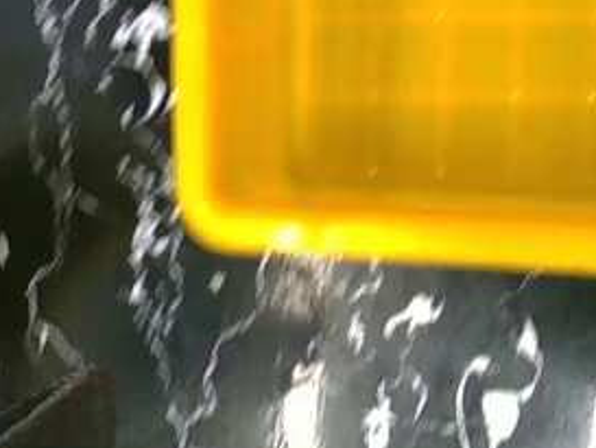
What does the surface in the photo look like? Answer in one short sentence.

It is a dark, glossy surface with pale, wavy, marble-like streaks and bright reflections.

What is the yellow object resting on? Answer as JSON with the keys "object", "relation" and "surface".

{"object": "yellow object", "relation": "on", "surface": "dark, shiny surface with pale wavy streaks"}

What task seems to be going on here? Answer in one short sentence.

The task isn't clear, but the camera is close above a container, perhaps to put something in it or move it.

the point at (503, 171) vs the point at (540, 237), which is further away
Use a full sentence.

As for the point at (503, 171) and the point at (540, 237), the farther away is the point at (503, 171).

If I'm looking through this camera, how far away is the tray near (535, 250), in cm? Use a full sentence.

The estimated depth of the tray near (535, 250) from the camera is 24 cm.

